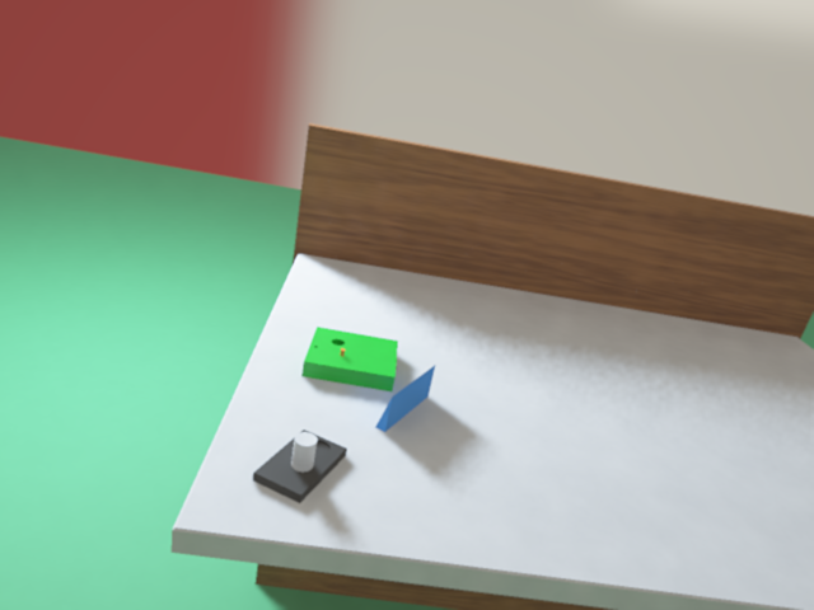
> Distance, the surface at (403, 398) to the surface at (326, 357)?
13.5 cm.
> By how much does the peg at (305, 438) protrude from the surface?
3.2 cm.
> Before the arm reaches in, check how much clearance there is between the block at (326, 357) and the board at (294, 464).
12.7 cm.
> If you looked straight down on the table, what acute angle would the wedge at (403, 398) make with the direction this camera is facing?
25 degrees.
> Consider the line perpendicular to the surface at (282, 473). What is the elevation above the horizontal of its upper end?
90 degrees.
